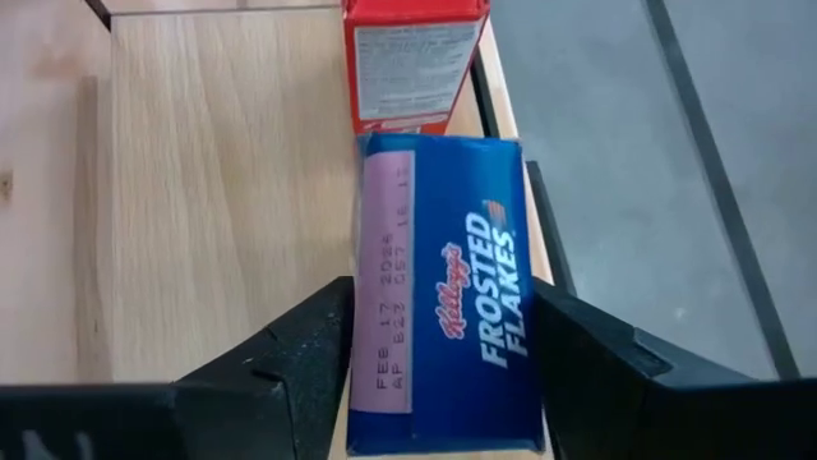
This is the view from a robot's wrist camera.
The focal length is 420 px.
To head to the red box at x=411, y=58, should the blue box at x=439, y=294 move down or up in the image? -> up
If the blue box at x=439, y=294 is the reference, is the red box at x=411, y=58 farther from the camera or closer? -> farther
